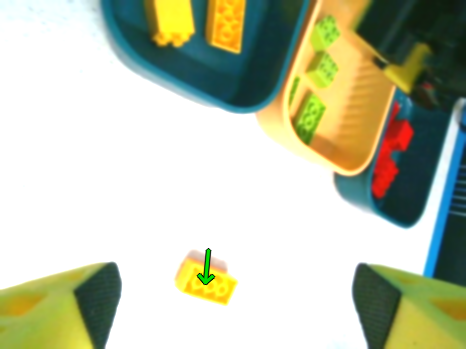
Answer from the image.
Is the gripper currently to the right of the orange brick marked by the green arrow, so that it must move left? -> Yes
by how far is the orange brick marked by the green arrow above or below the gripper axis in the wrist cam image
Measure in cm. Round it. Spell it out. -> Sixteen centimetres down
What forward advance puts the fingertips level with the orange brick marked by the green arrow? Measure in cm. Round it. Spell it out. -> Fourteen centimetres
